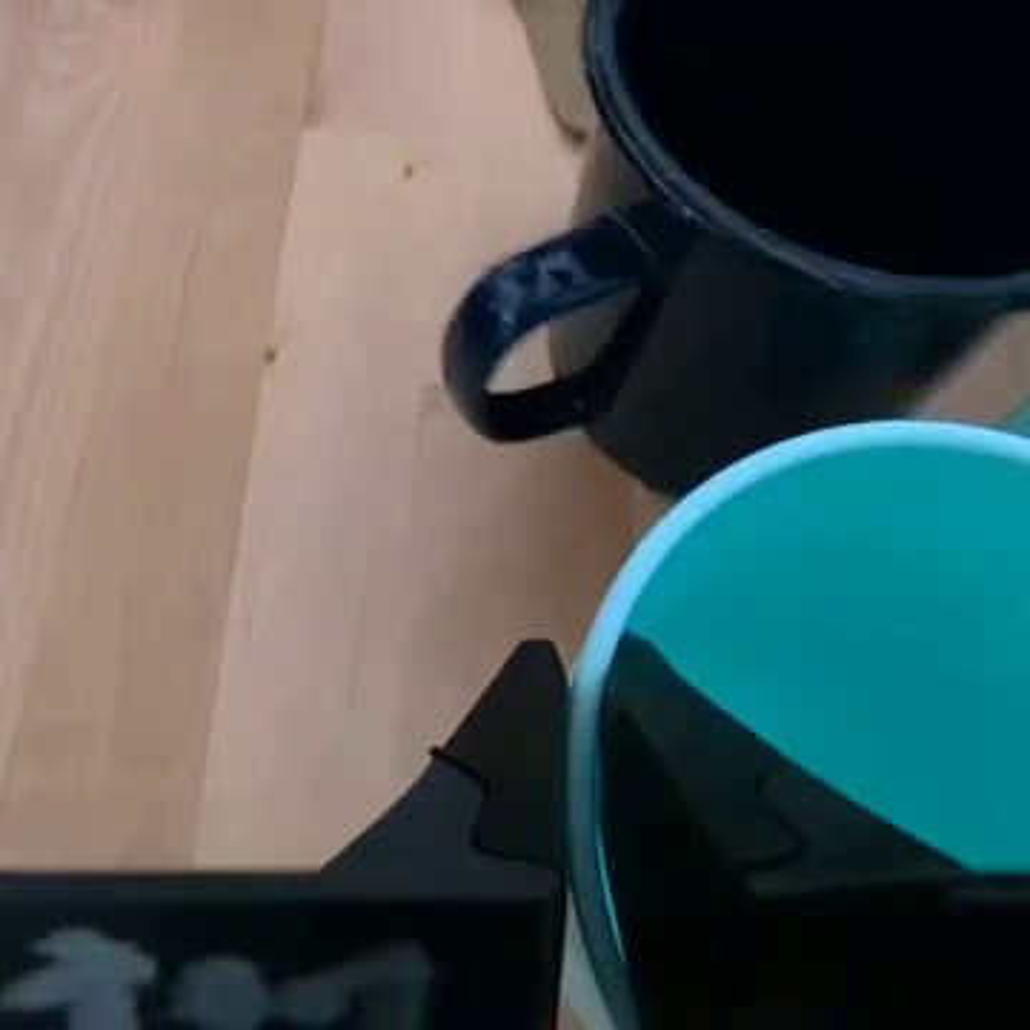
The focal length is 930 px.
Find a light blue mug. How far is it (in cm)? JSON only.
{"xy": [928, 596], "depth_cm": 12.4}
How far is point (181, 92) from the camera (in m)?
0.32
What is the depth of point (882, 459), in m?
0.11
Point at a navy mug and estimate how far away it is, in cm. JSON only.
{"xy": [876, 170], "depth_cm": 21.1}
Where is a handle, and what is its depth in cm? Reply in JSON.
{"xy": [616, 253], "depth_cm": 15.8}
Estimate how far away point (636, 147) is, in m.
0.14
